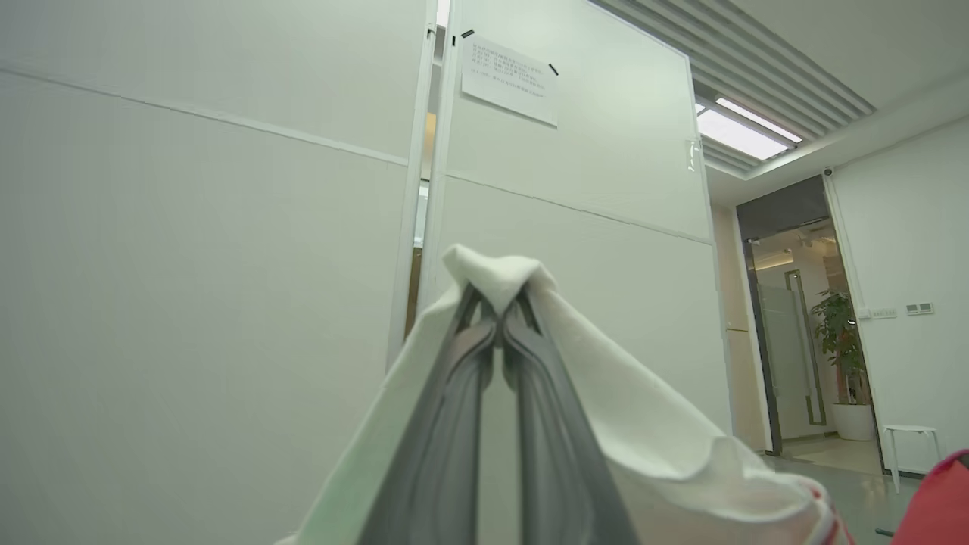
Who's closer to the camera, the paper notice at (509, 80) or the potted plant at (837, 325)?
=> paper notice
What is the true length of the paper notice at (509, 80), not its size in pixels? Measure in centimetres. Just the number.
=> 29.6
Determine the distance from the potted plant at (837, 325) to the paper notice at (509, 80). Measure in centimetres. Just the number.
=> 431.7
